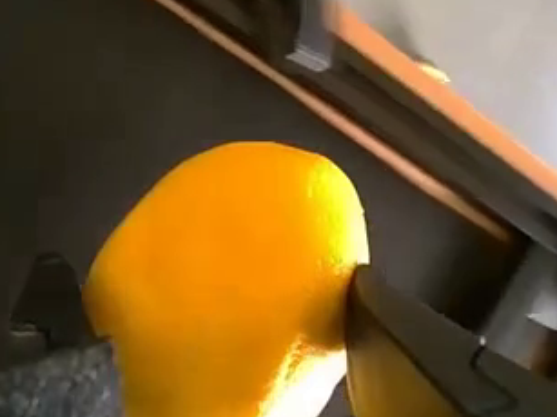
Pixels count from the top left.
**Give the depth of the yellow lemon at pixel [222, 314] relative to the camera.**
9.6 centimeters

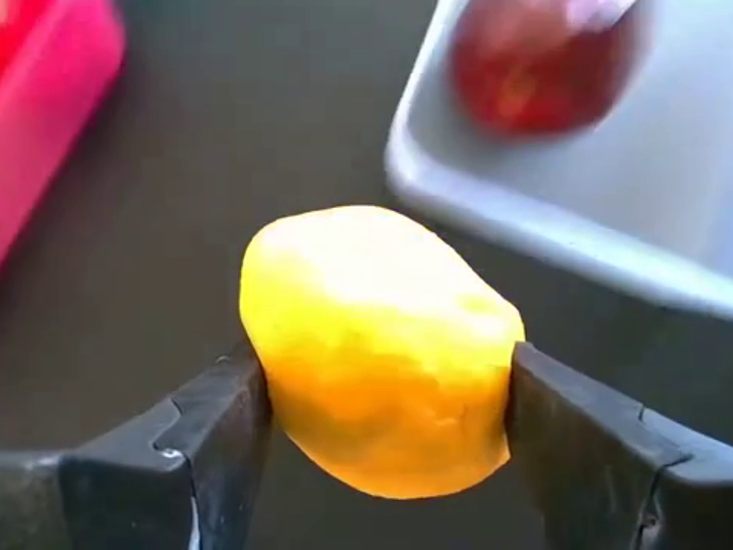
**Give the depth of point [625, 352] relative to the camera.**
24.9 centimeters

